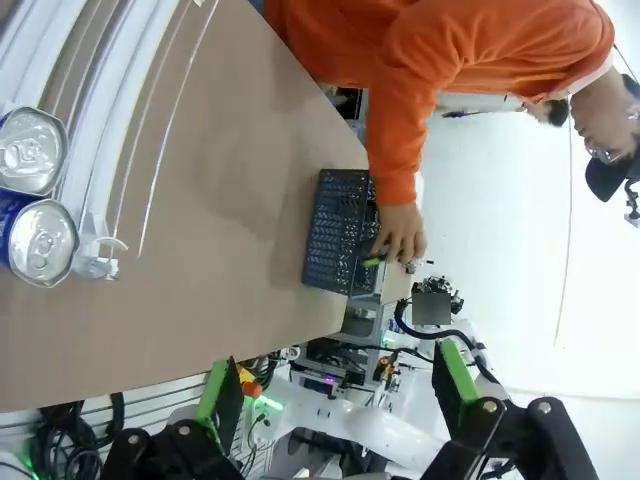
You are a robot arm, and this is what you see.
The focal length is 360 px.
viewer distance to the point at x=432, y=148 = 393.6 centimetres
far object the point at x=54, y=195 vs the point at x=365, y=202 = The point at x=365, y=202
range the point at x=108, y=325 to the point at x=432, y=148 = 409.4 centimetres
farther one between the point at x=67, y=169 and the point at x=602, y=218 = The point at x=602, y=218
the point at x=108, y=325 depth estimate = 36.5 centimetres
